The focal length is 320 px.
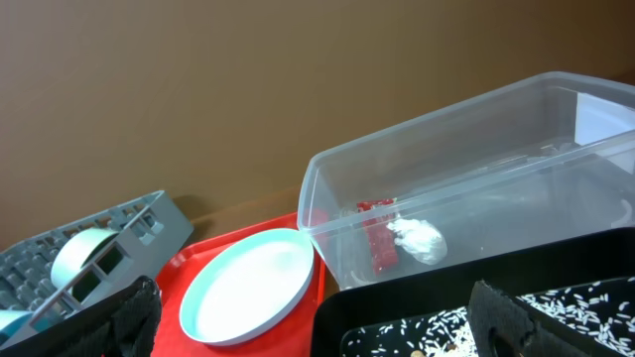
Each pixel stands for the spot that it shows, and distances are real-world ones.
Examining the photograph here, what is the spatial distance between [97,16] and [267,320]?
57.3 cm

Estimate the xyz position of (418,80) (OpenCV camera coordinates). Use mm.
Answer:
(178, -165, 549)

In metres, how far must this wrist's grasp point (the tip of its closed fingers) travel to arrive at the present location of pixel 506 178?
0.217

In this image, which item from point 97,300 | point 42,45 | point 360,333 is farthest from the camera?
point 42,45

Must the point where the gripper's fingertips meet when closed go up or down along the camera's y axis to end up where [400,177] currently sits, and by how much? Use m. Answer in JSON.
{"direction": "up", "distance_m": 0.035}

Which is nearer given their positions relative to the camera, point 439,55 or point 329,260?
point 329,260

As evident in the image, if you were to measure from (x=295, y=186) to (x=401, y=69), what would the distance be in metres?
0.292

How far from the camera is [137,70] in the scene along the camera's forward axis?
1.901ft

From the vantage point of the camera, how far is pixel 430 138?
419 millimetres

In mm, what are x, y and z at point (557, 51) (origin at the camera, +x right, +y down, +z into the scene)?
(391, -204, 513)

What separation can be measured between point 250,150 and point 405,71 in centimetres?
31.8

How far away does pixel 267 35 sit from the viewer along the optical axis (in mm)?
536

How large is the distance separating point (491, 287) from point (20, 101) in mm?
844

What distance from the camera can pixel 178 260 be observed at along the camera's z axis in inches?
21.62

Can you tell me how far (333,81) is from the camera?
56.0cm

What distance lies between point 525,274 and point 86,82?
733 mm

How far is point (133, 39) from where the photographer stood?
556 millimetres

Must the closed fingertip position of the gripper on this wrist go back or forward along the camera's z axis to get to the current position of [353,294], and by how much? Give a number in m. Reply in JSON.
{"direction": "forward", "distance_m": 0.194}

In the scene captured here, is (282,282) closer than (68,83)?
Yes

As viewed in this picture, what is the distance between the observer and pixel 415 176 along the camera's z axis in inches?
17.54

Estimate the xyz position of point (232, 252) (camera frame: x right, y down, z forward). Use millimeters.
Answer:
(-123, 113, 485)

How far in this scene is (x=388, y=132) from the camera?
1.372 feet

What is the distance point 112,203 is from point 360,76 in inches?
23.77

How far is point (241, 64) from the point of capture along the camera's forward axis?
22.07 inches

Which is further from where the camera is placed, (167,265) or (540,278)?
(167,265)

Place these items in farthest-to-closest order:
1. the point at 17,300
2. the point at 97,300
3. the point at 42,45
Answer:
1. the point at 17,300
2. the point at 42,45
3. the point at 97,300

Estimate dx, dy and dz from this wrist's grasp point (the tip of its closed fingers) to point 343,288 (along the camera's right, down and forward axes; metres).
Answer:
(0.031, 0.080, 0.237)
